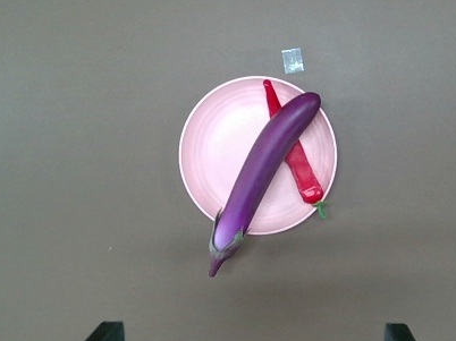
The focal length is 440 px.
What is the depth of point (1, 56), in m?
0.585
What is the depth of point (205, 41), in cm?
56.8
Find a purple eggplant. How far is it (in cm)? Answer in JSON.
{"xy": [284, 128], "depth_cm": 51.5}
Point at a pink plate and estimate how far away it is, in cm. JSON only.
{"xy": [224, 125], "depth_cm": 56.6}
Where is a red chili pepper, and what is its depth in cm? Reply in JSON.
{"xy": [306, 181], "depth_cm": 53.2}
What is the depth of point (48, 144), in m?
0.589
